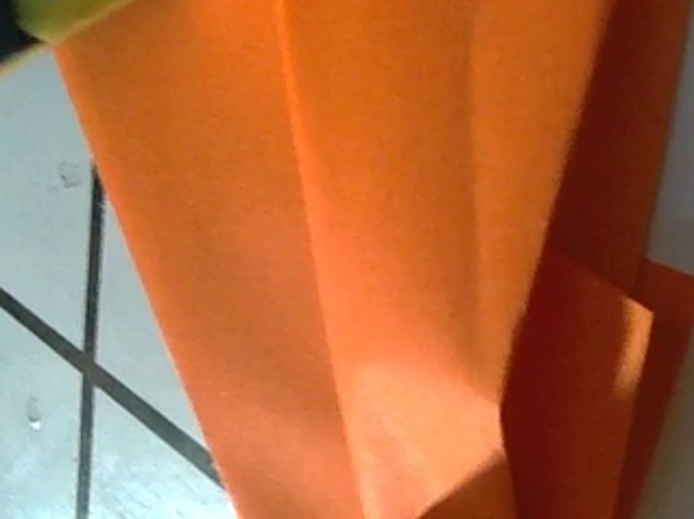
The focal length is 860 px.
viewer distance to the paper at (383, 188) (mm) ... 84
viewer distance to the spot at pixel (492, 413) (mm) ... 79
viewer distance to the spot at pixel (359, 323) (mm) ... 89
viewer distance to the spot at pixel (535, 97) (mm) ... 72
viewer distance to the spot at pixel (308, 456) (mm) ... 102
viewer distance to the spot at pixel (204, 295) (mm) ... 111
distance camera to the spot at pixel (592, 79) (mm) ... 71
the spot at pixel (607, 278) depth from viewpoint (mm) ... 72
